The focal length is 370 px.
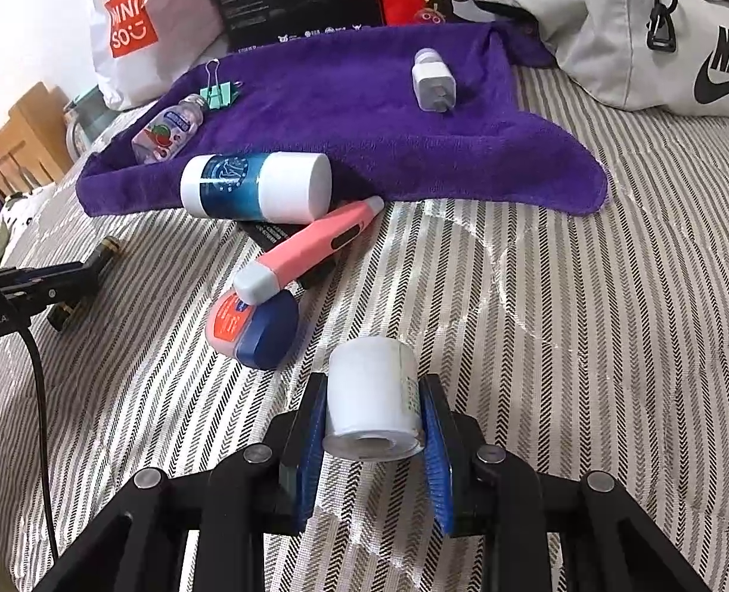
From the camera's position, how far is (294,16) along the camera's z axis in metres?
0.340

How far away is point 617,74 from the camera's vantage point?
185 millimetres

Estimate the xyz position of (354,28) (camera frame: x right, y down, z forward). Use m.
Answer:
(-0.014, -0.310, 0.344)

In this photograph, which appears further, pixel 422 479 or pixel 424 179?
pixel 424 179

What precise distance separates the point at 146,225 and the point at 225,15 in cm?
32.7

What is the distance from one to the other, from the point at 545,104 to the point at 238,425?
0.285 metres

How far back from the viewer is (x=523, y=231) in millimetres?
164

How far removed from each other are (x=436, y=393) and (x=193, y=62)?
0.503 m

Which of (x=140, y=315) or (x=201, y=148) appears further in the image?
(x=201, y=148)

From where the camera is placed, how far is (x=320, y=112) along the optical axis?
254mm

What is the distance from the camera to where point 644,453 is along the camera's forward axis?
9.7 centimetres

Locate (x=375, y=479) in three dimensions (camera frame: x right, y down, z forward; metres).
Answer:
(0.004, 0.064, 0.117)

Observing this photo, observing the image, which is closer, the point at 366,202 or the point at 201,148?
the point at 366,202

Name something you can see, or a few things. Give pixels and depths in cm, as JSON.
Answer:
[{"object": "small white cylindrical roll", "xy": [372, 391], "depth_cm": 9.8}, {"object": "striped bed", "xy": [635, 332], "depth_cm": 12.4}]

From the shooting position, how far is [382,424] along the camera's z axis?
3.62 inches

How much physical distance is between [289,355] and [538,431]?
0.104m

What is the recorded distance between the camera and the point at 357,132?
22.8 cm

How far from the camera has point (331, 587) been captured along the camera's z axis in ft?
0.320
